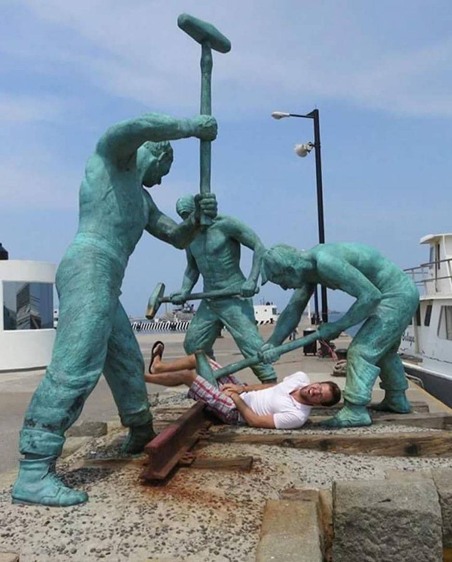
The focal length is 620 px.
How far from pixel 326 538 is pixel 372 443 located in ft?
5.39

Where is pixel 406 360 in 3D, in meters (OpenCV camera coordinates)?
(4.60, 2.02, 15.76)

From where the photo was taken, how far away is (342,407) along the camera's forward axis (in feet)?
18.0

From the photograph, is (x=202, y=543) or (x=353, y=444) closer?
(x=202, y=543)

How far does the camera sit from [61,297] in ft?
11.5

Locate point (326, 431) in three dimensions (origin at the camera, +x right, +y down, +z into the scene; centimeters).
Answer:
(81, 121, 499)

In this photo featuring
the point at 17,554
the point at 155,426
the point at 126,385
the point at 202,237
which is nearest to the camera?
the point at 17,554

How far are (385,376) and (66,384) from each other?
329 centimetres

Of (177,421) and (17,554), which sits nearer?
(17,554)

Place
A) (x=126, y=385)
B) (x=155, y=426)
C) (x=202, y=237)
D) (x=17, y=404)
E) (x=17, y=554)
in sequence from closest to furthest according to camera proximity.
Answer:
(x=17, y=554)
(x=126, y=385)
(x=155, y=426)
(x=202, y=237)
(x=17, y=404)

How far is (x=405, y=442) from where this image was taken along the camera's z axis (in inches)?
178

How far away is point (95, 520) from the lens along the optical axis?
9.71ft

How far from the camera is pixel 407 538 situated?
2688 millimetres

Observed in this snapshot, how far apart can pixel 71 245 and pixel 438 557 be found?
250 cm

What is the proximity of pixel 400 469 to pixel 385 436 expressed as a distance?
1.47ft

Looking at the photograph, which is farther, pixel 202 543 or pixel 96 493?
pixel 96 493

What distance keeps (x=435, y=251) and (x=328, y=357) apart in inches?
161

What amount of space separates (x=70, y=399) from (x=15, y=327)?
12.1m

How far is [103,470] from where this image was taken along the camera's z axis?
3.84 metres

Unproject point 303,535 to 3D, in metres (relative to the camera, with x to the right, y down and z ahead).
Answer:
(0.33, 1.08, 2.62)

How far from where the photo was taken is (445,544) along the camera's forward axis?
2.98 metres

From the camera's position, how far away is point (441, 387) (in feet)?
40.0

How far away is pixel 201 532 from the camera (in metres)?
2.84
